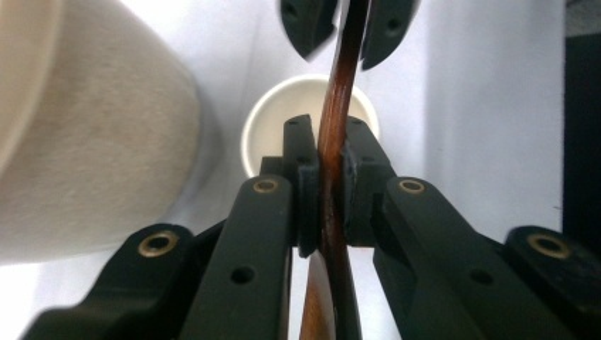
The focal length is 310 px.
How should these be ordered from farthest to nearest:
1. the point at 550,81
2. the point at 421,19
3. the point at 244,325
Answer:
the point at 421,19
the point at 550,81
the point at 244,325

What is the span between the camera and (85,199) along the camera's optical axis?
0.148m

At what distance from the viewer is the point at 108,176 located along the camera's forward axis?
0.500 feet

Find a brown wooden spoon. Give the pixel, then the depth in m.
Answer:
(333,106), 0.080 m

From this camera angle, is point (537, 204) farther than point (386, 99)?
No

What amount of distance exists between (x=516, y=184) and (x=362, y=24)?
0.144 metres

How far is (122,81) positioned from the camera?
149 millimetres

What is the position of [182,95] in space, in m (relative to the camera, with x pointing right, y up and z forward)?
(-0.075, 0.048, 0.197)

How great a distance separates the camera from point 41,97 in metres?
0.113

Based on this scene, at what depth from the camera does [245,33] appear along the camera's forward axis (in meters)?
0.245

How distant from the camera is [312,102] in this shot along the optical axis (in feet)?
0.503

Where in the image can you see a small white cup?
[279, 128]

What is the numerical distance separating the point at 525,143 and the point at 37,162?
236mm

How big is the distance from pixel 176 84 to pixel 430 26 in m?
0.169

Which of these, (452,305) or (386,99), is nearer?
(452,305)

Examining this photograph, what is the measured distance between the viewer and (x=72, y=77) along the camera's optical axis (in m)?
0.124

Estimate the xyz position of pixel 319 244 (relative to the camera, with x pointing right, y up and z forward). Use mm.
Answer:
(5, -16, 67)

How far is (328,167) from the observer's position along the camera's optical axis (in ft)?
0.244

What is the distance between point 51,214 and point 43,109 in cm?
5.1
